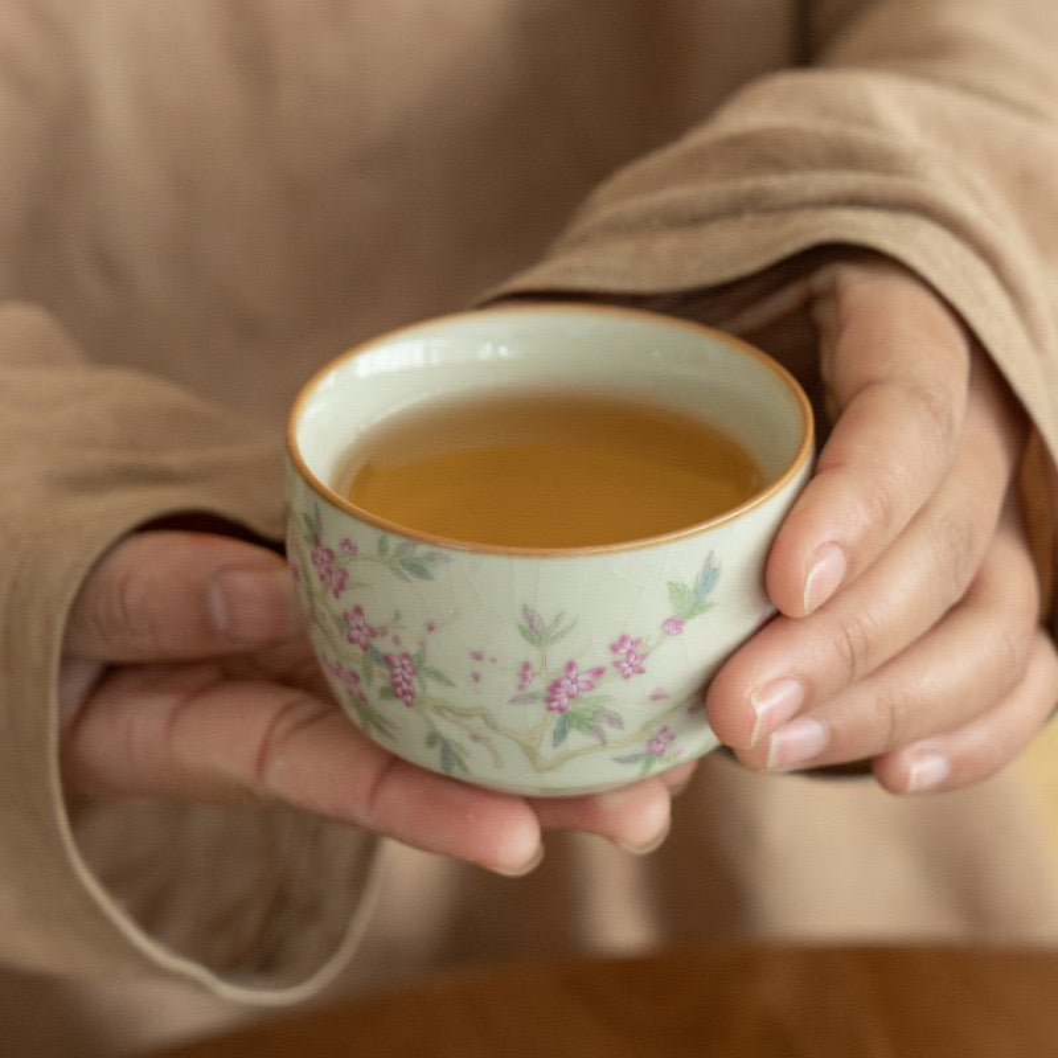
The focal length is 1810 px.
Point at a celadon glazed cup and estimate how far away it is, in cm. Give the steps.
Position in the image: (525, 610)
Edge pixels: (355, 721), (763, 356)
Apparent size = √((763 - 355)² + (721 - 356)²) = 547 px
Actual size ≈ 8.6 cm
Depth = focal length · actual size / apparent size = 1810 · 8.6 / 547 = 28.5 cm
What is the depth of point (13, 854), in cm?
34.5
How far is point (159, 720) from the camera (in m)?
0.355
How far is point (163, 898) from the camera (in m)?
0.395
